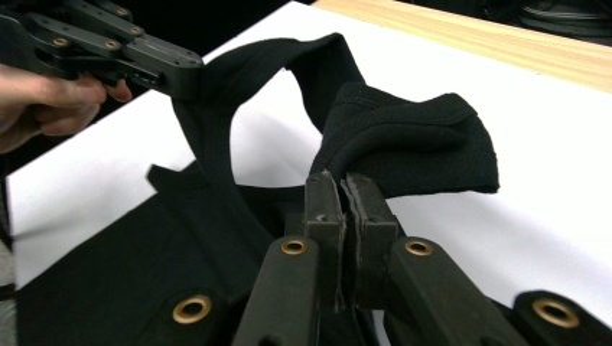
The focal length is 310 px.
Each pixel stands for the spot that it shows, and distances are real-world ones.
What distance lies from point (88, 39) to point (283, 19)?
394 mm

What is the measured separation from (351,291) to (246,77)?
0.474 ft

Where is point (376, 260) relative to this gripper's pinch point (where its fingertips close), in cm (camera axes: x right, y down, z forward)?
(0.8, 1.3, -3.6)

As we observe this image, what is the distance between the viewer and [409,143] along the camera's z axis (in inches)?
3.94

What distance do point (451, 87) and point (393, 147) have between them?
0.257 metres

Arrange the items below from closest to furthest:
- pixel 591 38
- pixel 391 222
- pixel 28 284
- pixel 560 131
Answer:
1. pixel 391 222
2. pixel 560 131
3. pixel 28 284
4. pixel 591 38

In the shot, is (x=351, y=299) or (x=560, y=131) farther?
(x=560, y=131)

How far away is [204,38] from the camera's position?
54.8cm

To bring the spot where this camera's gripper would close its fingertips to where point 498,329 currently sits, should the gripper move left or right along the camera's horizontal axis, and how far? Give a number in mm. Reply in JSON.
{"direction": "right", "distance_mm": 20}

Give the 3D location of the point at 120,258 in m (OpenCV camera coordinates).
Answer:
(-0.170, 0.078, 0.287)

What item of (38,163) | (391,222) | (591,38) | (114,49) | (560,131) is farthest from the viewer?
(591,38)

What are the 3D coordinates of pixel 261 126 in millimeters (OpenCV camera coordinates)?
(-48, -54, 354)

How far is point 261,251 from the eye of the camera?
250 millimetres

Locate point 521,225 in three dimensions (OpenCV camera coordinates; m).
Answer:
(0.150, 0.036, 0.215)

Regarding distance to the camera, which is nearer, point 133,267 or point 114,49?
point 114,49

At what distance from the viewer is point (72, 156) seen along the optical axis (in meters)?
0.419

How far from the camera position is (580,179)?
0.225 m

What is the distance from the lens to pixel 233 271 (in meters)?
0.249

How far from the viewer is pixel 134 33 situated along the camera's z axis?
0.185 meters

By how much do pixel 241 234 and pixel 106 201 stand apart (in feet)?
0.604

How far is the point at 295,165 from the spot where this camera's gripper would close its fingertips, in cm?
19.4

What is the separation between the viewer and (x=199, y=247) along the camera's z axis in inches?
10.70

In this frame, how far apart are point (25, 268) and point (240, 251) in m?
0.235

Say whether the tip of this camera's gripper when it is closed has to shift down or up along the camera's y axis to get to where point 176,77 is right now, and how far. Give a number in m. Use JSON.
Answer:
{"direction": "up", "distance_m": 0.063}

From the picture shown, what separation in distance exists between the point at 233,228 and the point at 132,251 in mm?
102

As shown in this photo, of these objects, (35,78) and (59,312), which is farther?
(59,312)

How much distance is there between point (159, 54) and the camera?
0.176m
